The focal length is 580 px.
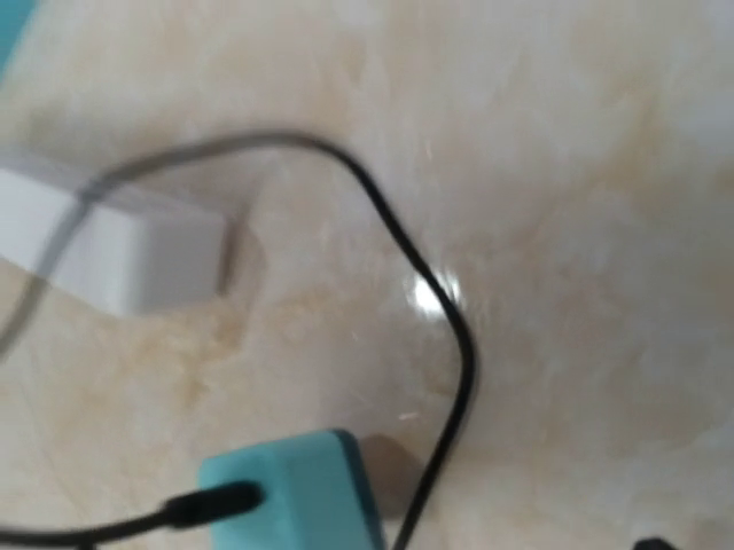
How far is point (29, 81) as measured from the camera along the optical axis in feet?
0.93

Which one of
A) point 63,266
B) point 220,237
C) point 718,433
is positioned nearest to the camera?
point 718,433

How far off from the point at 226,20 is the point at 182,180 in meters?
0.07

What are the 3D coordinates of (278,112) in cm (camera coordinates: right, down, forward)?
(-3.1, -6.1, 21.2)

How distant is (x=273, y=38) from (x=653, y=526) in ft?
0.70

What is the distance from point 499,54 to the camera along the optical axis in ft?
0.60

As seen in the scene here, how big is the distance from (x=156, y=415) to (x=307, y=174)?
10.9 centimetres

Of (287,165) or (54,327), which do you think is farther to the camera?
(54,327)

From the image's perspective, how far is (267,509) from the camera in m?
0.13

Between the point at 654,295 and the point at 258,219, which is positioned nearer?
the point at 654,295

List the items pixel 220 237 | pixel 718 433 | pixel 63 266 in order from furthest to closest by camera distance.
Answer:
pixel 220 237, pixel 63 266, pixel 718 433

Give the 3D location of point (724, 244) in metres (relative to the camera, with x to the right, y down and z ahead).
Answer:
(0.102, -0.009, 0.149)

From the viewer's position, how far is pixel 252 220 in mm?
210

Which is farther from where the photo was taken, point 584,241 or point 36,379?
point 36,379

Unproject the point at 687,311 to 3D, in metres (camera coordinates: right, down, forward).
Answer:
(0.091, 0.010, 0.151)

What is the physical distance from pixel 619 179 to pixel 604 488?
8.9 cm

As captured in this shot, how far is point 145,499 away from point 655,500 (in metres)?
0.18

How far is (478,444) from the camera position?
16.9 cm

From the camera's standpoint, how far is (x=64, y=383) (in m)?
0.24

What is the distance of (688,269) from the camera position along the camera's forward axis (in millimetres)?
152

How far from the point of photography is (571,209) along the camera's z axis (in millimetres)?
167

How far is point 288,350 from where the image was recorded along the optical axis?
197 mm

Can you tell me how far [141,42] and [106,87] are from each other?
2.7 cm
